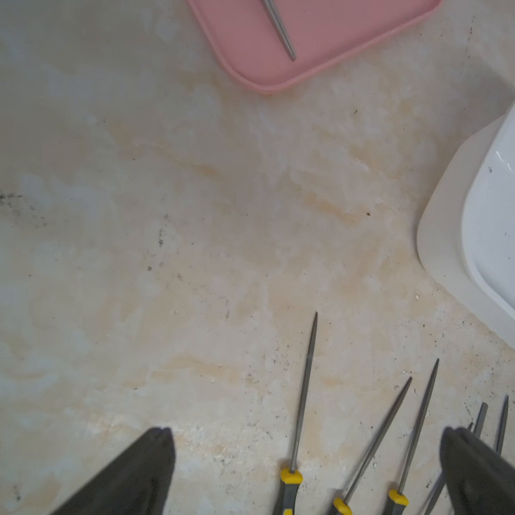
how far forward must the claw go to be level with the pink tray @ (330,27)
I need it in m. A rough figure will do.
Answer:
0.22 metres
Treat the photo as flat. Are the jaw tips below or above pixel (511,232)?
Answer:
below
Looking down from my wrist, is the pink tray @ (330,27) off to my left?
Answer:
no
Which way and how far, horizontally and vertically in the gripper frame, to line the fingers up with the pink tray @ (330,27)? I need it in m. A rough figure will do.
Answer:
right 0.03 metres / up 0.14 metres
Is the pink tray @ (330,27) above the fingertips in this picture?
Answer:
yes
